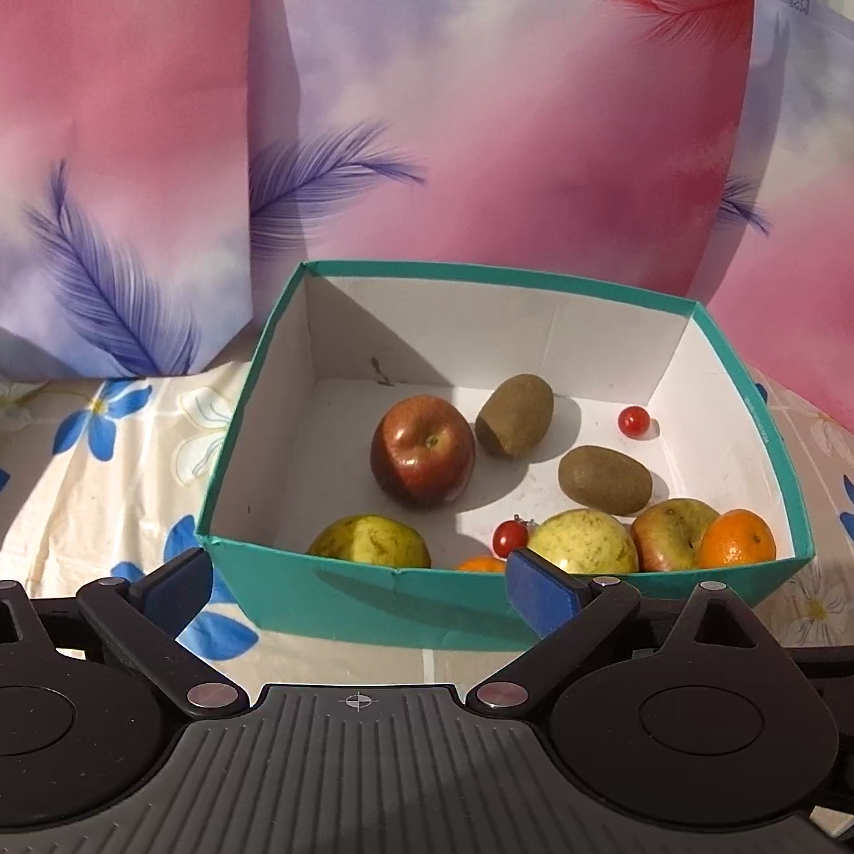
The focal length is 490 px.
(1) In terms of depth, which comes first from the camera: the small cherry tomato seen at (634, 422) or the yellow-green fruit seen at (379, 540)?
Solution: the yellow-green fruit
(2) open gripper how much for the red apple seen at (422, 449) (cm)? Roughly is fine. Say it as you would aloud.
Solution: six centimetres
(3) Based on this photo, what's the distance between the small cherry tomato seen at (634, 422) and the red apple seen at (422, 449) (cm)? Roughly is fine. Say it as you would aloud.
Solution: eighteen centimetres
